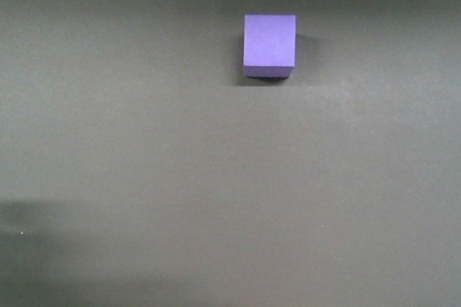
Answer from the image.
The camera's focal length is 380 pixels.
What's the camera's distance to the purple block at x=268, y=33 (inches)? Leave out the unit.
Answer: 17.7
I'm curious how wide the purple block at x=268, y=33 is. Give it in inches. Leave out the unit.
Answer: 2.4
